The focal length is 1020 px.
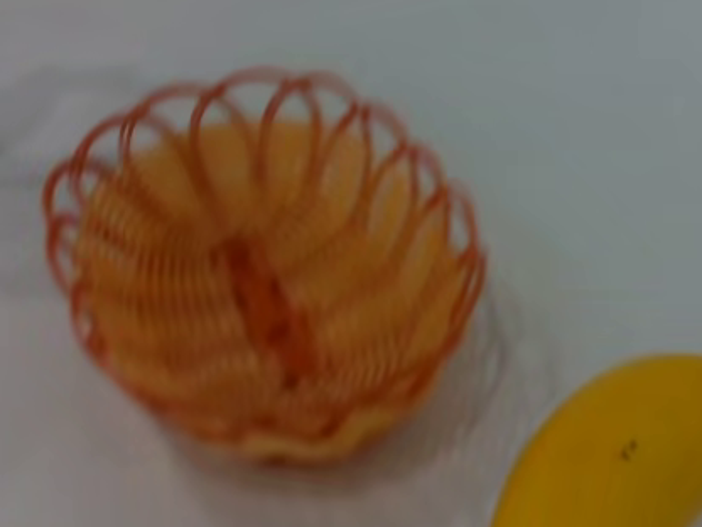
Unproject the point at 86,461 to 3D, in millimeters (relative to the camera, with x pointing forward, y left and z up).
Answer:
(314, 80, -60)

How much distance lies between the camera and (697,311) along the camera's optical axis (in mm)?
339

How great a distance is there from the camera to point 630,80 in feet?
1.505

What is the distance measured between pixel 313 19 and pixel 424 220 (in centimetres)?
23.6

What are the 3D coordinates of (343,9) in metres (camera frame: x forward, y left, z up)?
(0.550, 0.004, 0.138)

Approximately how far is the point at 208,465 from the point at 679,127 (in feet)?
0.800

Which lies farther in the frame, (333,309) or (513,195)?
(513,195)

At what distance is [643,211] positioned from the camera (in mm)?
383

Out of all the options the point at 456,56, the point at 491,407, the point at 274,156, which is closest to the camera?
the point at 491,407

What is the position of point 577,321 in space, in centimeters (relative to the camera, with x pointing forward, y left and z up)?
(34.0, -7.5, -1.9)

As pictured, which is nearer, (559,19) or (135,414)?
(135,414)

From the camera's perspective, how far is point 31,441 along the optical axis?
323 mm

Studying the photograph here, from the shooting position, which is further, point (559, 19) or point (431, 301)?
point (559, 19)

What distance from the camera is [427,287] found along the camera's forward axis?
1.063 feet

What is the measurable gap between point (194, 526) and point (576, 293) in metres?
0.150

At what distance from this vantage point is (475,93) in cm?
46.5

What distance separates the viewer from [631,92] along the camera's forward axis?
0.451 metres

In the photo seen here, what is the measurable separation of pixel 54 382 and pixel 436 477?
13.4 cm

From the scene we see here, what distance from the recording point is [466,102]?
459 mm

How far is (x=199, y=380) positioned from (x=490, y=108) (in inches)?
8.11

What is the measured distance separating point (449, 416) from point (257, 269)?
8.5cm

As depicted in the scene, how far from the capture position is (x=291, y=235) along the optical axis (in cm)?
35.8

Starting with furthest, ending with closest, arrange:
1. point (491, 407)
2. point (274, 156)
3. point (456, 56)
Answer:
point (456, 56)
point (274, 156)
point (491, 407)
